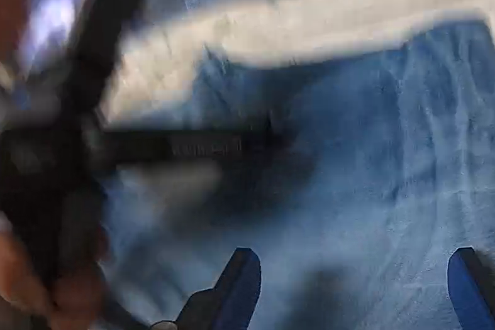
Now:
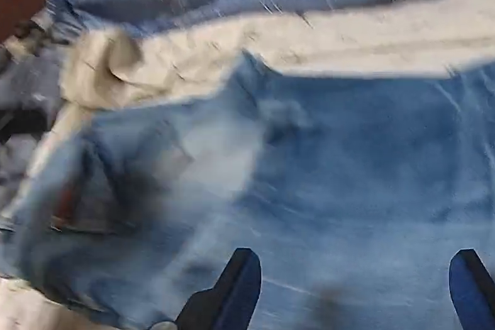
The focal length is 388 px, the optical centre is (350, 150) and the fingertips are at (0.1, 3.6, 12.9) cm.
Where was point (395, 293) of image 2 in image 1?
[354, 283]
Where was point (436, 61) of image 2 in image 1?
[399, 26]
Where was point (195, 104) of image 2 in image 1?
[174, 108]
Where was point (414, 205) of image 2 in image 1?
[369, 186]
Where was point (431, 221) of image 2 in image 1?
[384, 200]
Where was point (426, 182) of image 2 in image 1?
[379, 159]
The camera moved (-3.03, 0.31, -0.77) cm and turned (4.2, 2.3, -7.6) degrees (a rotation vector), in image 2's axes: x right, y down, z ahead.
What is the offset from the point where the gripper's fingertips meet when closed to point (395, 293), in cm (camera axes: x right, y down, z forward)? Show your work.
Same point in image 1: (354, 283)
Lens distortion: small
With the camera's turn undone = (354, 283) rotated by (-4.2, -2.3, 7.6) degrees = (318, 314)
Parallax in x = 318 - 395 = -77 px
Pixels from centre = 318 - 350 = -32 px
Depth = (focal length * move right - pixels from centre * move ahead) / parallax = (388 * (-3.03) - (-32) * (-0.77)) / (-77) = (-1175.64 - 24.64) / (-77) = -1200.28 / (-77) = 15.6 cm
Right of the camera: about 1.9 cm
Down from the camera: about 6.1 cm
From the fingertips = (right, down, depth) - fingertips = (1.9, 6.1, 15.6) - (0.1, 3.6, 12.9) = (1.8, 2.5, 2.7) cm
Between the fingers? no
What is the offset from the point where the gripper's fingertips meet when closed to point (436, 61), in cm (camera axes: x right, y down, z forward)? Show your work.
Same point in image 1: (399, 26)
Lens distortion: small
With the camera's turn undone = (399, 26) rotated by (-4.2, -2.3, 7.6) degrees = (396, 63)
Parallax in x = 396 - 436 = -40 px
Pixels from centre = 396 - 350 = 46 px
Depth = (focal length * move right - pixels from centre * move ahead) / parallax = (388 * (-3.03) - 46 * (-0.77)) / (-40) = (-1175.64 - (-35.42)) / (-40) = -1140.22 / (-40) = 28.5 cm
Right of the camera: about 6.6 cm
Down from the camera: about -6.8 cm
From the fingertips = (right, down, depth) - fingertips = (6.6, -6.8, 28.5) - (0.1, 3.6, 12.9) = (6.5, -10.4, 15.6) cm
Between the fingers? no
